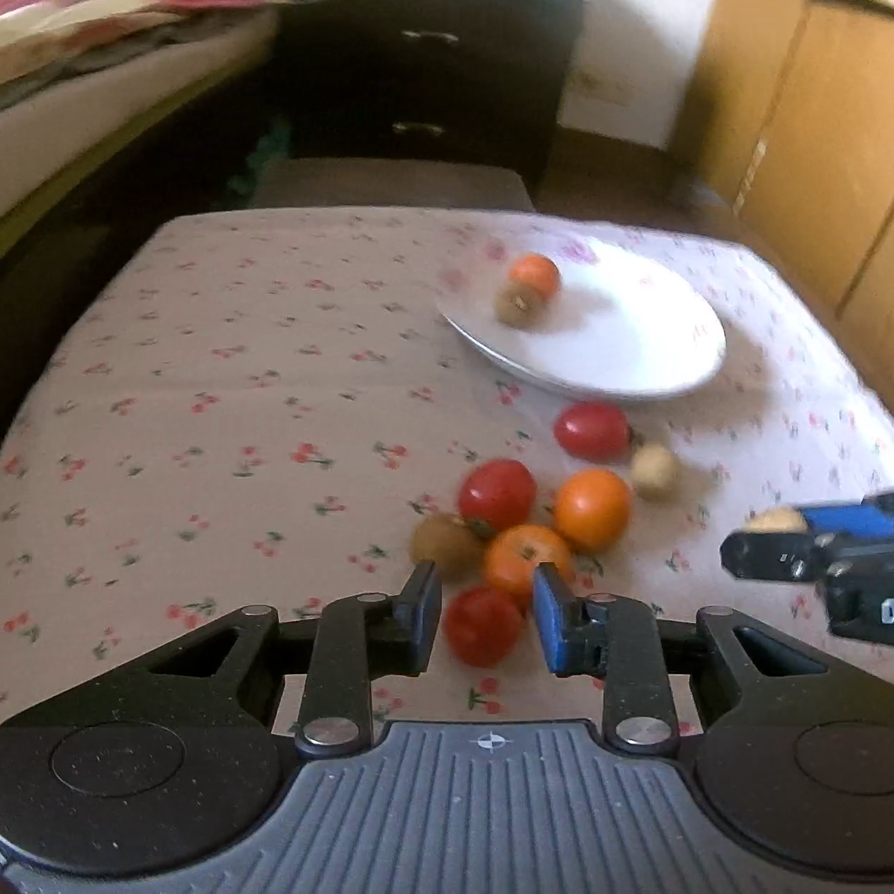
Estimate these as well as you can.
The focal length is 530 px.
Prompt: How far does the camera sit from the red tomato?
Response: 6.9in

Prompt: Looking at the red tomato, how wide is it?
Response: 1.1in

